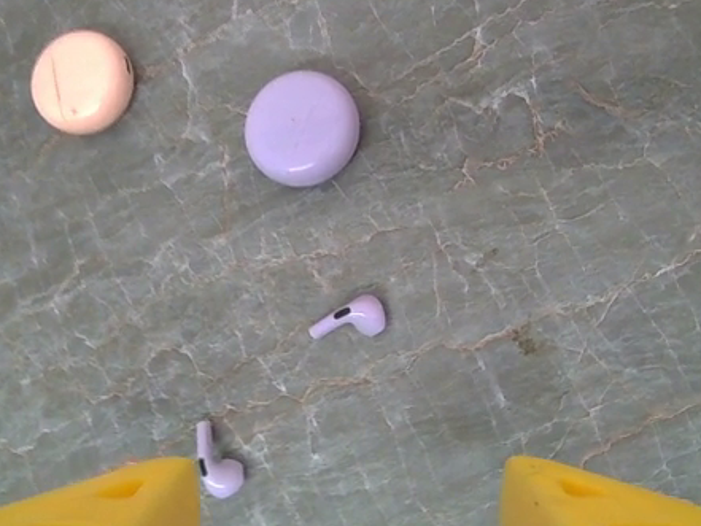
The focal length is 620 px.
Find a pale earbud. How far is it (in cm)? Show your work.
Pixel: (363, 312)
Opposite edges: (322, 318), (384, 314)
Size in pixels = √((384 - 322)² + (318 - 314)²) = 62 px
True size ≈ 2.5 cm
Distance = focal length × true size / size in pixels = 620 × 2.5 / 62 = 25.0 cm
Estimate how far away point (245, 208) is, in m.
0.279
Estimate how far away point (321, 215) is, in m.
0.269
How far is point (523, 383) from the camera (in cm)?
23.9
